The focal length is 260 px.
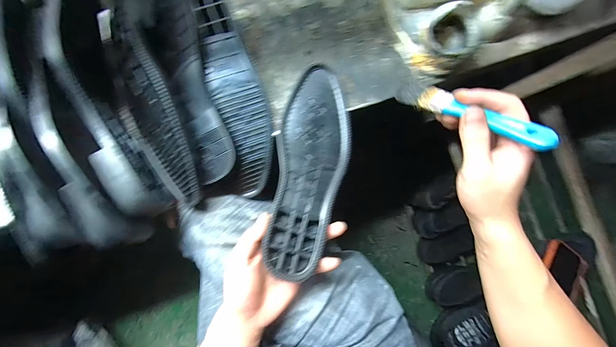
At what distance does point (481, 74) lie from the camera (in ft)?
1.593

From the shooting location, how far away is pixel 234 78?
0.329m

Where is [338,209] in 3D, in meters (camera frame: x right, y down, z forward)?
(0.127, 0.151, 1.102)

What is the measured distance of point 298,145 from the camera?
13.56 inches

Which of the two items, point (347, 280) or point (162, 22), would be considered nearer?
point (162, 22)

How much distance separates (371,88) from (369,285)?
0.969ft

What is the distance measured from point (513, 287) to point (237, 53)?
0.424 metres

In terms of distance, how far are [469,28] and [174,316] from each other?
1245mm

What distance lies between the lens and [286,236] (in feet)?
1.021

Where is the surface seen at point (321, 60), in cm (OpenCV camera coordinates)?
(1.8, -15.8, 36.6)

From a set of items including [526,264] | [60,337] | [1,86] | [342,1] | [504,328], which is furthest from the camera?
[60,337]

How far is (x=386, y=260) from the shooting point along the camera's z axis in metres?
1.088

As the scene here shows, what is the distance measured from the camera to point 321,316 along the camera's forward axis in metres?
0.363

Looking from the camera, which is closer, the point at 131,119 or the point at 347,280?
the point at 131,119

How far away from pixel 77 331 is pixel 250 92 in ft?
3.147

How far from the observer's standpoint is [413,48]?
1.207 ft

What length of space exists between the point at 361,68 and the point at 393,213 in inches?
31.70

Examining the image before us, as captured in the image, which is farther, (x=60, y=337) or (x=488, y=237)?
(x=60, y=337)

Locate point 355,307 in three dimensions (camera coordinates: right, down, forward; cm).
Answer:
(6.8, 19.1, 37.2)

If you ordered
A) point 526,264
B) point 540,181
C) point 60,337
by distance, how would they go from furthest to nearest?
point 60,337 > point 540,181 > point 526,264

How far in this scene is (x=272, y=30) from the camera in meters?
0.369

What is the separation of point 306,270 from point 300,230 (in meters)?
0.046

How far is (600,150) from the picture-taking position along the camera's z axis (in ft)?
3.961
